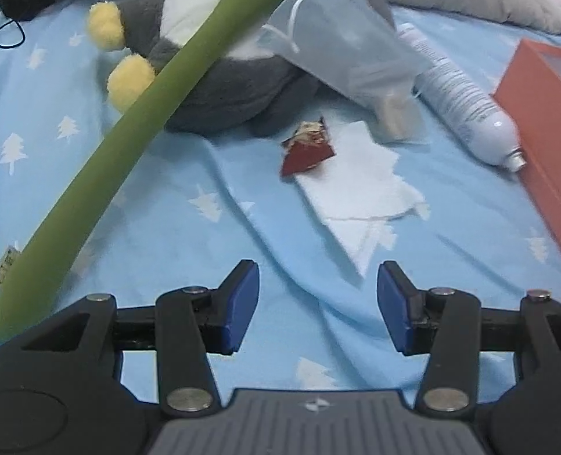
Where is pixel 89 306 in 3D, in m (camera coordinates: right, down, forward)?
(-0.044, 0.019, 0.093)

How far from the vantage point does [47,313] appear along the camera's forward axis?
0.846ft

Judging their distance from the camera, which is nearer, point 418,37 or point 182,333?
point 182,333

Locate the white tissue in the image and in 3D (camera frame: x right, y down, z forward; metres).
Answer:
[358, 183], at (0.068, -0.038, 0.373)

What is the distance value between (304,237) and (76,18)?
16.28 inches

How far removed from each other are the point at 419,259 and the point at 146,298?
213mm

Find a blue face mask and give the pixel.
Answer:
(344, 38)

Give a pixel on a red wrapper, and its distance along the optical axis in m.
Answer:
[306,155], 0.359 m

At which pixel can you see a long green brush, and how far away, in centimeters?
[158, 108], 29.8 centimeters

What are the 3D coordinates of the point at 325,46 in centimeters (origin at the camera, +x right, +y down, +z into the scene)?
(3.9, -16.3, 36.7)

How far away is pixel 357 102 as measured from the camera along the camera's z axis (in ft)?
1.488

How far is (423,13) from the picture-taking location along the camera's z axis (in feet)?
2.053

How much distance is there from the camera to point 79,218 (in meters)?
0.265

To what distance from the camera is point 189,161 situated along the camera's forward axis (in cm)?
36.2

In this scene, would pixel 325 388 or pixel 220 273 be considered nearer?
pixel 325 388

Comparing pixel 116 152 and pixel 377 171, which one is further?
pixel 377 171

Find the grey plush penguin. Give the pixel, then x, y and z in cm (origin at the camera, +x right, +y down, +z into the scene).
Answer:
[216, 79], at (-5.3, -11.7, 33.1)

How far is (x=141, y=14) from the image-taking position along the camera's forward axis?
356 millimetres

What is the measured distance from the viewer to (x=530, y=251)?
0.365 m

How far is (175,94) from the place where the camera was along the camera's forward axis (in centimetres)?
30.5

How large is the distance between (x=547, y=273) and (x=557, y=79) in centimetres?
19.9

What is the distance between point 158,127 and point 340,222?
6.20 inches

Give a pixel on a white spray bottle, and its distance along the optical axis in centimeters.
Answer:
(460,102), 42.9 centimeters
